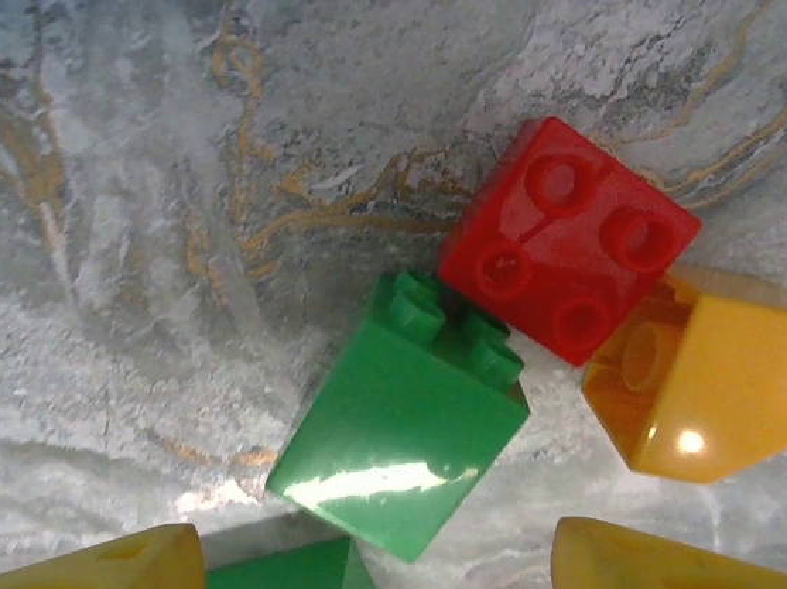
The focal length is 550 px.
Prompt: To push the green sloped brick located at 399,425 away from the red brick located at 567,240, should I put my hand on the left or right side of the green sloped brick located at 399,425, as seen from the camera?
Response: right

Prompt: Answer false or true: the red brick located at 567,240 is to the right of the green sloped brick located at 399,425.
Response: true

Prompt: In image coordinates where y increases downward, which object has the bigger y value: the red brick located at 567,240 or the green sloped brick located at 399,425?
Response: the green sloped brick

